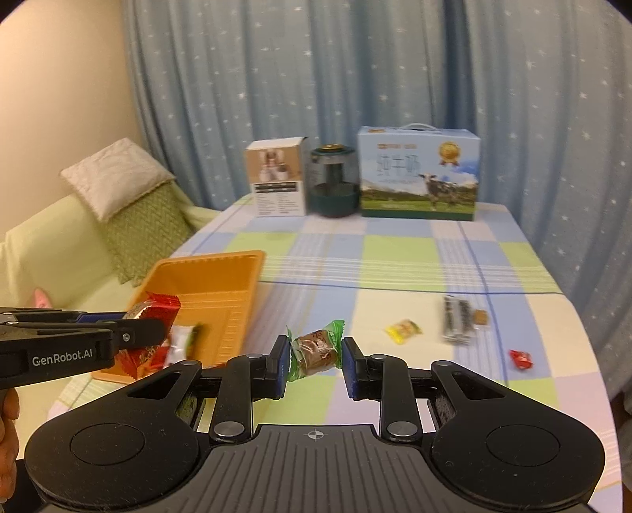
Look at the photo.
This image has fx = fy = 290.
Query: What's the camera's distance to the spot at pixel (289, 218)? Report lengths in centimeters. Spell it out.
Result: Seventy-three centimetres
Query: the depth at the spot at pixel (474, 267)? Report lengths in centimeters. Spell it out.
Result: Forty-nine centimetres
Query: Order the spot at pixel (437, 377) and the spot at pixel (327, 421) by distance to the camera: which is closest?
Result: The spot at pixel (437, 377)
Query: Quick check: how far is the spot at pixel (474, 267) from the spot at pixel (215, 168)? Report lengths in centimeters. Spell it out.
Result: One hundred twenty-three centimetres
